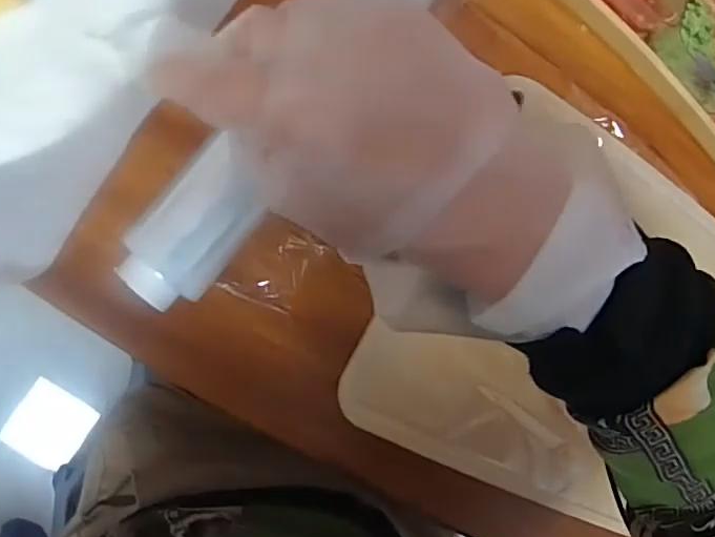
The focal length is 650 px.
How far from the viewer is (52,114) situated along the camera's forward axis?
0.988 feet

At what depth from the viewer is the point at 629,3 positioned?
15.72 inches

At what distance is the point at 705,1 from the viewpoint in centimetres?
43.7

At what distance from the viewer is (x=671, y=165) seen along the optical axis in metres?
0.450

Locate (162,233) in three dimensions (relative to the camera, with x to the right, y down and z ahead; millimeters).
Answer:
(-97, -17, 310)

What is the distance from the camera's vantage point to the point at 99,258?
1.107 feet

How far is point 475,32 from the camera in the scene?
0.392 metres

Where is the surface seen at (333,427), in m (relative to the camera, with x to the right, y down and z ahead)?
(-0.010, 0.094, 0.382)

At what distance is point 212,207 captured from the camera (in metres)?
0.315

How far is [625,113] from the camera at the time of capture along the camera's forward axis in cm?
43.5

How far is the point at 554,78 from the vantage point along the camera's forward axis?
41.5 cm
